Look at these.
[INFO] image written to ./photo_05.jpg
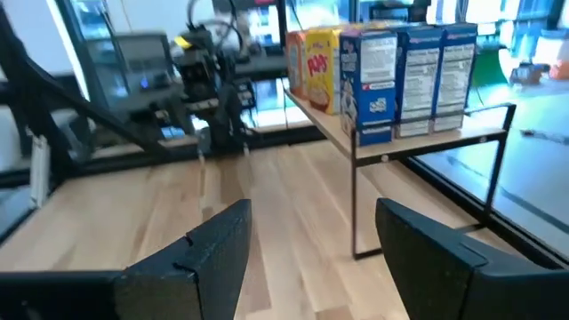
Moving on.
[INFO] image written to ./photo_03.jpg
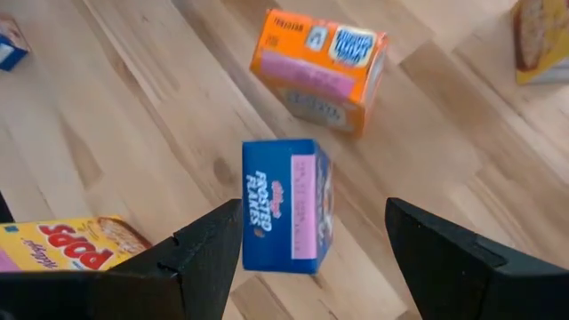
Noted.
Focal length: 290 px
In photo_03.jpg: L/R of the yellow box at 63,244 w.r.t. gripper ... Left
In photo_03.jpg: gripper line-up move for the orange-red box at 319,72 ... 0.005 metres right, 0.045 metres up
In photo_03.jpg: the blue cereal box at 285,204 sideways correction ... 0.013 metres left
